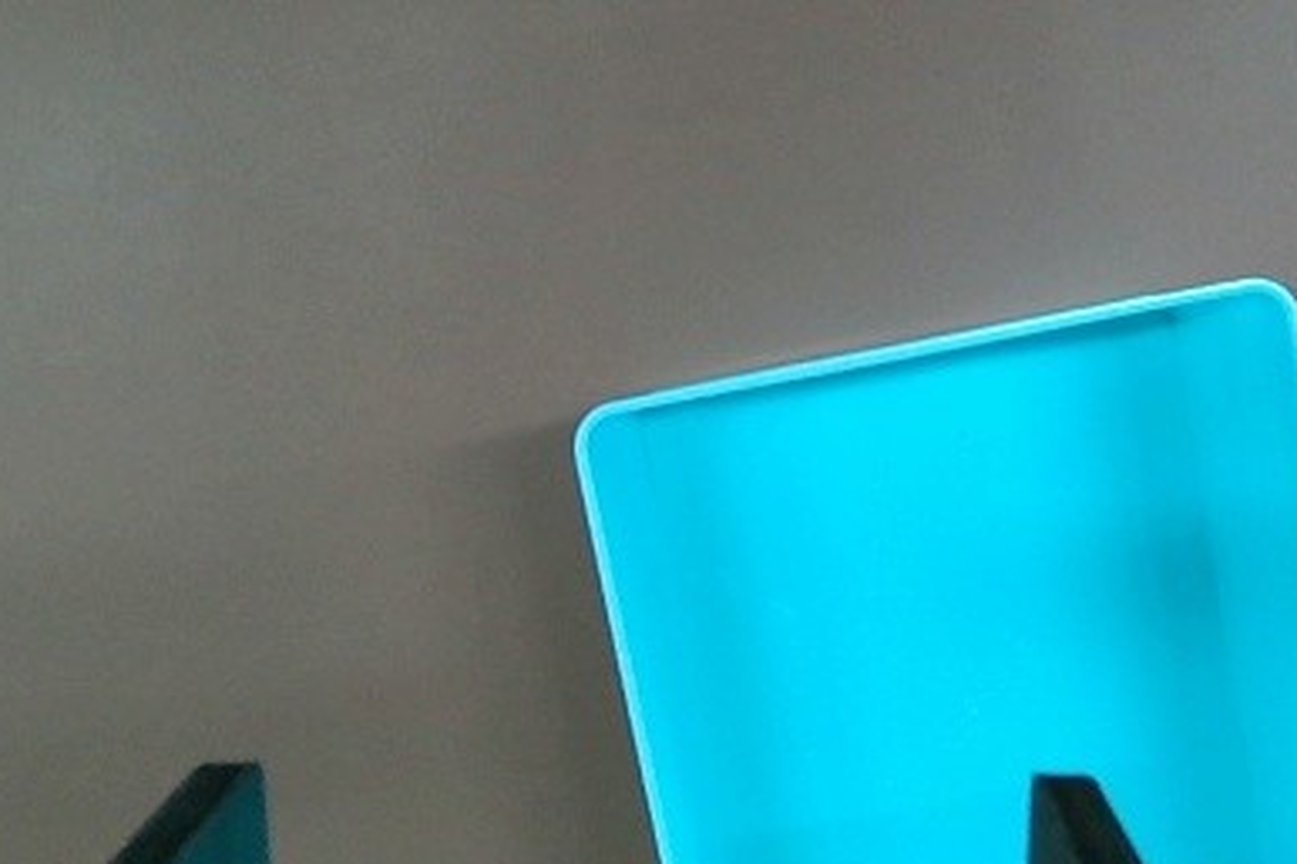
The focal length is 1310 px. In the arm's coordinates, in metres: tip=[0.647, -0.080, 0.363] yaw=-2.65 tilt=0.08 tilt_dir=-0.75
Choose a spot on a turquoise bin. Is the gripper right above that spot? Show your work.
Turquoise bin: at (939, 358)
Where the gripper would land: (733, 439)
Error right in the image ≈ 0.083 m
Error up in the image ≈ 0.032 m
Image right, in the arm's axes = (cos(yaw), sin(yaw)) = (cos(-2.65), sin(-2.65)) = (-0.882, -0.472)
Image up, in the arm's axes = (-sin(yaw), cos(yaw)) = (0.472, -0.882)
Move = error right × image right + error up × image up = 0.083 × (-0.882, -0.472) + 0.032 × (0.472, -0.882) = (-0.058, -0.067) m
New position = tip + move = (0.647, -0.080) + (-0.058, -0.067) = (0.589, -0.147) m
Length of the move = √((-0.058)² + (-0.067)²) = 0.089 m
Lined up (within 0.02 m)? 0.089 ≥ 0.02, so no
